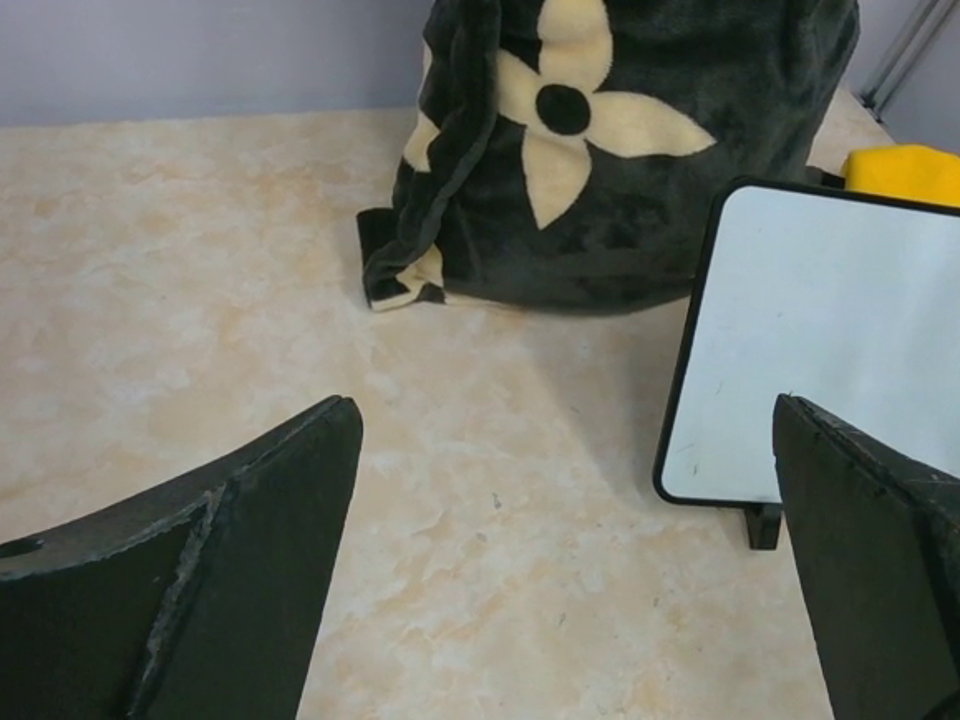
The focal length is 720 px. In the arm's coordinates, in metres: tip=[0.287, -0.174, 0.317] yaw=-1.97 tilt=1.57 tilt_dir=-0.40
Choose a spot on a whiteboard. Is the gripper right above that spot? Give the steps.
Whiteboard: pixel (921, 314)
Spot straight below the gripper: below the image
Offset right in the image ≈ 0.260 m
Offset up in the image ≈ 0.207 m
Image right, in the arm's axes = (cos(yaw), sin(yaw)) = (cos(-1.97), sin(-1.97)) = (-0.389, -0.921)
Image up, in the arm's axes = (-sin(yaw), cos(yaw)) = (0.921, -0.389)
Move = offset right × image right + offset up × image up = 0.260 × (-0.389, -0.921) + 0.207 × (0.921, -0.389) = (0.090, -0.320) m
Goal = tip + move = (0.287, -0.174) + (0.090, -0.320) = (0.377, -0.494) m
Length of the move = √(0.090² + (-0.320)²) = 0.332 m
Lined up (within 0.02 m)? 0.332 ≥ 0.02, so no
